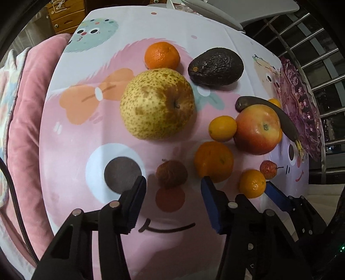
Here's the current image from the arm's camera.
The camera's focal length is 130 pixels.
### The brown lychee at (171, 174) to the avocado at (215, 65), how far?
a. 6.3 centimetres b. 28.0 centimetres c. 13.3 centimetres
c

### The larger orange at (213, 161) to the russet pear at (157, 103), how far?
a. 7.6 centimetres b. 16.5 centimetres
a

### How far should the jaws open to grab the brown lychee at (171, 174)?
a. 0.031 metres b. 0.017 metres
a

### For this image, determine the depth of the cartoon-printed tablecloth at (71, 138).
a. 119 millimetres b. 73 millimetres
a

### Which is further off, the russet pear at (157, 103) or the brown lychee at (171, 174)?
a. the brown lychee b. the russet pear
a

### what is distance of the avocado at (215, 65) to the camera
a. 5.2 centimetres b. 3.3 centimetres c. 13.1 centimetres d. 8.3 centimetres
c

